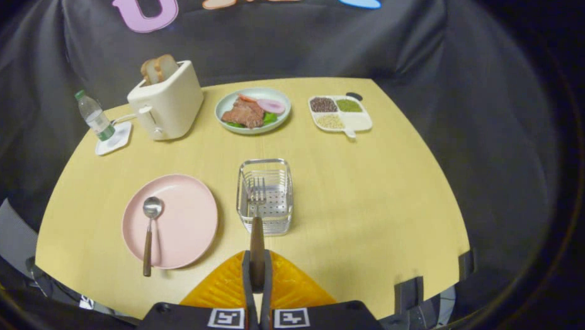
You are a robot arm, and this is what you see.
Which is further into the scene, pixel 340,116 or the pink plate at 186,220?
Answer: Pixel 340,116 is more distant.
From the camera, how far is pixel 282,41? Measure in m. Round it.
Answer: It's roughly 0.65 m from the lens.
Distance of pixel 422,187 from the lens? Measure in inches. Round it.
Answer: Roughly 16 in.
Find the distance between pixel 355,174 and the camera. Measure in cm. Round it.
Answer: 43 cm or so.
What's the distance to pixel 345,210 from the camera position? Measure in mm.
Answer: Pixel 345,210 sits about 368 mm away.
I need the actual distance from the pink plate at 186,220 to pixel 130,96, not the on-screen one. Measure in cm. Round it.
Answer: About 37 cm apart.
